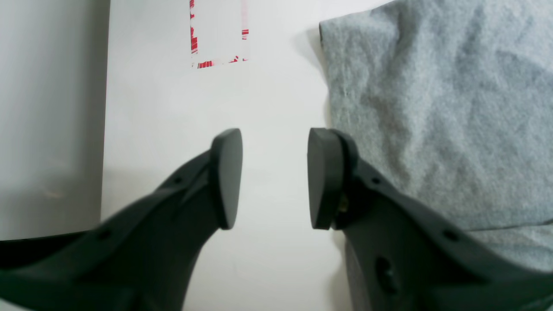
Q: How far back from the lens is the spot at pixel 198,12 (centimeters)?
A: 33.5 cm
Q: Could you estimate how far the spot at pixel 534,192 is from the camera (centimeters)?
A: 20.2 cm
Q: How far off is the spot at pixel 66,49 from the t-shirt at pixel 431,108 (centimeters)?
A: 56.1 cm
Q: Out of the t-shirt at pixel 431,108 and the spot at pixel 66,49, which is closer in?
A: the t-shirt at pixel 431,108
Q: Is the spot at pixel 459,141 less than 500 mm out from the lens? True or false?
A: true
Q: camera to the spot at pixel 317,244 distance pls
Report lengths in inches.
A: 9.5 in
